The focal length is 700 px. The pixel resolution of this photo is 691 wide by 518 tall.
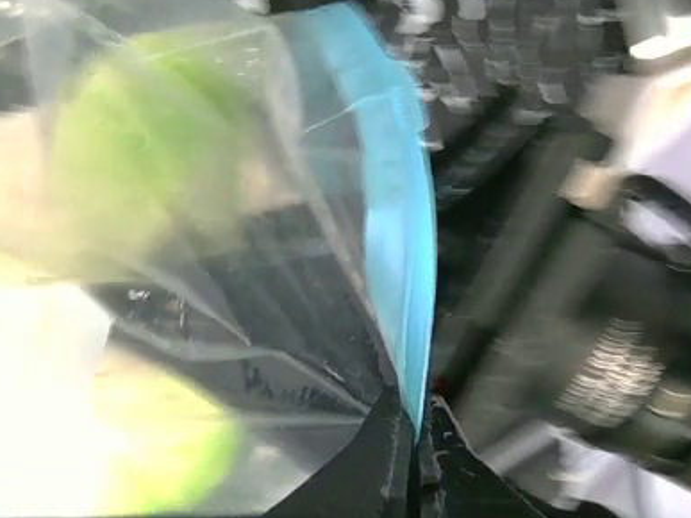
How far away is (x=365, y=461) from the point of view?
3.89 inches

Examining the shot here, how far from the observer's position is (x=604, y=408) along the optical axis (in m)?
0.173

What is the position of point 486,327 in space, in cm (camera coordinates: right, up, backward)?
(3.3, -1.6, -15.8)

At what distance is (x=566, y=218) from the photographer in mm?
144

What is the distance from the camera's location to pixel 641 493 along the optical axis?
751 mm

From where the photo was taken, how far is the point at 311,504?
0.083 m

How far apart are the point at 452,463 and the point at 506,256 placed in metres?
0.056

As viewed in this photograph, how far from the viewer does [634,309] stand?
171 mm

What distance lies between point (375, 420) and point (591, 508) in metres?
0.520

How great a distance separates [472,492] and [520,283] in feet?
0.242

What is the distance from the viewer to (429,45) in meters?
0.494

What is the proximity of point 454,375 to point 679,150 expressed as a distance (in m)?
0.632

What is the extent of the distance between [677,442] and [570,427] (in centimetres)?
2.8

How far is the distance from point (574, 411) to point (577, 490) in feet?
1.841

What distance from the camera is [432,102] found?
0.504 meters

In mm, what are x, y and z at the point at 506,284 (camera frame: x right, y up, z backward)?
(34, -6, -147)

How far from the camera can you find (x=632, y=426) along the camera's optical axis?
17.3cm

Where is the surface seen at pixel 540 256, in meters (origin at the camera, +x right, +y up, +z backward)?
(0.042, 0.001, -0.148)
